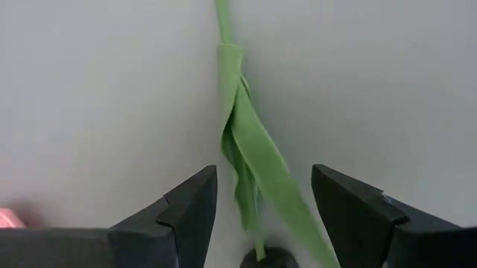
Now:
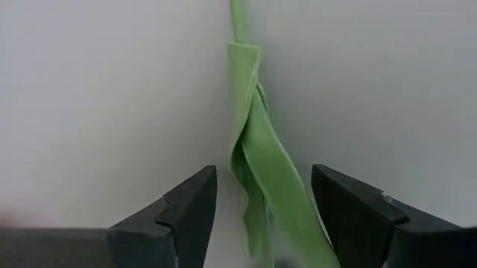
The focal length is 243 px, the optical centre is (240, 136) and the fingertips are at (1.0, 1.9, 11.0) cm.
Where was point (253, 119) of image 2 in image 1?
[239, 106]
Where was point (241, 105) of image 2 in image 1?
[228, 95]
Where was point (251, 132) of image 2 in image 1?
[238, 117]
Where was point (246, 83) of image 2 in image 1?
[232, 78]
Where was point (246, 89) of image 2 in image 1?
[232, 82]
